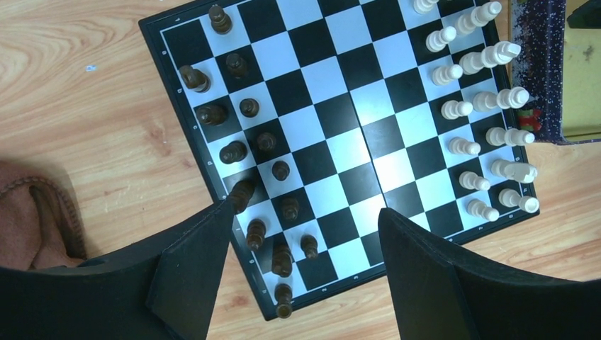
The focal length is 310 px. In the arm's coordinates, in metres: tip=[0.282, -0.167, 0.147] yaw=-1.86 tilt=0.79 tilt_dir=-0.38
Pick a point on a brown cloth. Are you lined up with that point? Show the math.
Brown cloth: at (35, 212)
Going straight down, the gripper lands at: (294, 181)
Error right in the picture ~ -0.208 m
Error up in the picture ~ -0.024 m
Picture right, in the arm's axes = (cos(yaw), sin(yaw)) = (cos(-1.86), sin(-1.86)) = (-0.285, -0.958)
Picture up, in the arm's axes = (-sin(yaw), cos(yaw)) = (0.958, -0.285)
Move = error right * picture right + error up * picture up = -0.208 * (-0.285, -0.958) + (-0.024) * (0.958, -0.285) = (0.036, 0.206) m
New position = tip + move = (0.282, -0.167) + (0.036, 0.206) = (0.318, 0.039) m
Distance to move = sqrt(0.036**2 + 0.206**2) = 0.209 m
Lined up (within 0.02 m)? 0.209 >= 0.02, so no
